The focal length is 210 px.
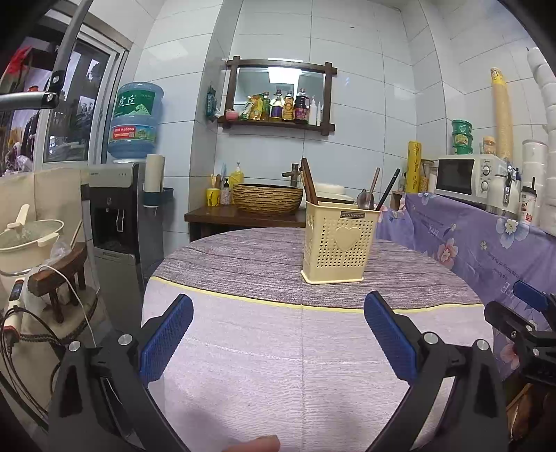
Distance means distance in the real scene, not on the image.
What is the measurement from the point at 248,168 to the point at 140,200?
0.775m

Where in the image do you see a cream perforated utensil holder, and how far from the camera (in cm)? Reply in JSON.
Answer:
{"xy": [338, 243], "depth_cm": 39.7}

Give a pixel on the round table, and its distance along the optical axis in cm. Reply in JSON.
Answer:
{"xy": [278, 347], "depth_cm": 24.1}

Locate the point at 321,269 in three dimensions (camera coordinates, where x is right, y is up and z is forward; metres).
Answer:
(0.085, -0.071, 0.411)

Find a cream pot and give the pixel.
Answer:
(27, 239)

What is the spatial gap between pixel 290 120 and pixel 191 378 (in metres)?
1.378

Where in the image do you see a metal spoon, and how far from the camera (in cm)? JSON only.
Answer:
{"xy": [365, 200], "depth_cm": 43.3}

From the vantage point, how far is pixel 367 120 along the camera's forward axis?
1287 millimetres

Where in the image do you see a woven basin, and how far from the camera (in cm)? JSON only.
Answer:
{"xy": [267, 198], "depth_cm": 100.4}

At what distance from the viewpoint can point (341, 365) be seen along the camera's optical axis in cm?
21.2

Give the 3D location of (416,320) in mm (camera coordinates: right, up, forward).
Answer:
(236, -149, 288)

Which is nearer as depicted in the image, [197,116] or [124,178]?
[124,178]

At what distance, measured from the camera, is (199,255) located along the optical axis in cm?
50.0

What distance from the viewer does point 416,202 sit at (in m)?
1.097

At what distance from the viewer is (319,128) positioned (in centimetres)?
126.7

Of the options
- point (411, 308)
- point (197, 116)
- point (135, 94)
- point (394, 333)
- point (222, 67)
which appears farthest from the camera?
point (222, 67)

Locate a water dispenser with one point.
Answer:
(117,216)

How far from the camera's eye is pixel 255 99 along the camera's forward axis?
3.909ft

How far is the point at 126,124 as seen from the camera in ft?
2.273

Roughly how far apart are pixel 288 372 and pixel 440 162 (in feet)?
4.432

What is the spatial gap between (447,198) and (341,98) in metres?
0.973

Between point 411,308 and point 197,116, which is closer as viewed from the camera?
point 411,308

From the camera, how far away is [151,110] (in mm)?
766
